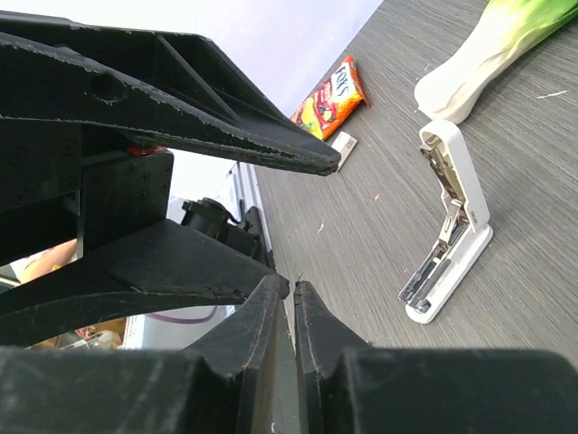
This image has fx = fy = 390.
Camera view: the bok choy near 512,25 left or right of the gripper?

right

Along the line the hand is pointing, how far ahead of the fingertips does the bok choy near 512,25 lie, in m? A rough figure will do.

0.29

